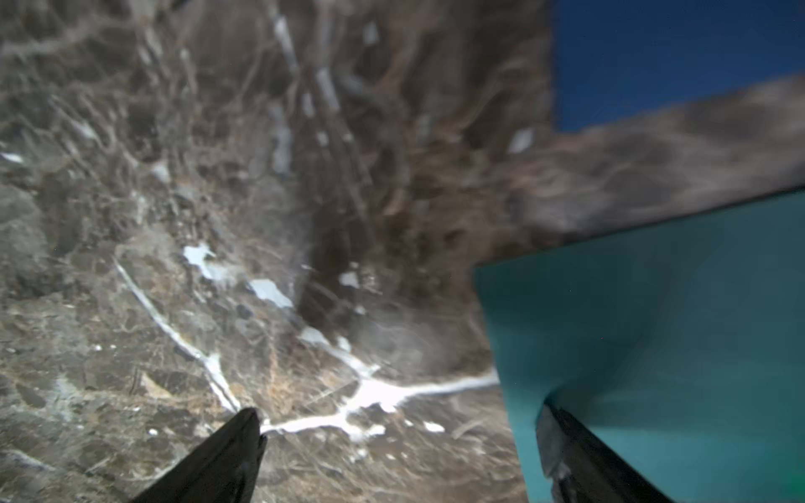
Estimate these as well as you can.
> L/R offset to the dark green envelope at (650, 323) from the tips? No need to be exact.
7 centimetres right
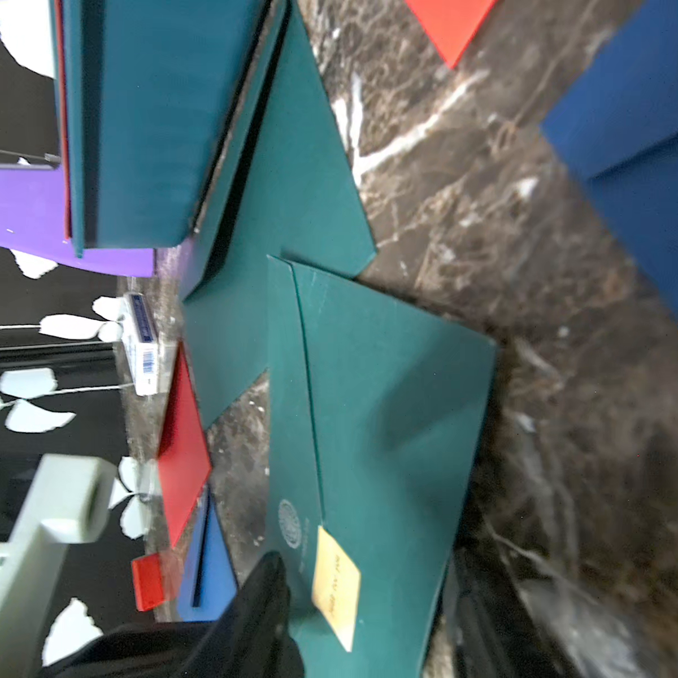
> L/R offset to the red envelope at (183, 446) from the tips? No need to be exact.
16 centimetres left
